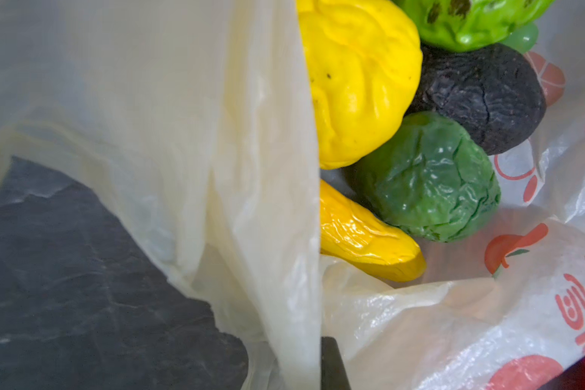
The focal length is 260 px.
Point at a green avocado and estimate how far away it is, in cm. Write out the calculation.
Location: (429, 181)
Opposite edges: (383, 220), (476, 144)
Span in the image = √((476 - 383)² + (220 - 144)²) = 120 px
Real span ≈ 5.1 cm
Depth = focal length × real span / span in the image = 260 × 5.1 / 120 = 11.1 cm
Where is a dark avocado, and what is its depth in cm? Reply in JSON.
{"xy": [480, 95], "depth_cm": 11.7}
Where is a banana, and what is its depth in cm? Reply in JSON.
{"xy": [366, 236], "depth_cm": 11.2}
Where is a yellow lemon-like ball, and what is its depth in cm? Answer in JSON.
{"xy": [354, 75], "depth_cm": 8.3}
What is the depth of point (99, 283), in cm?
10.3
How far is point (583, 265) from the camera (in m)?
0.116
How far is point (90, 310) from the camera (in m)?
0.101
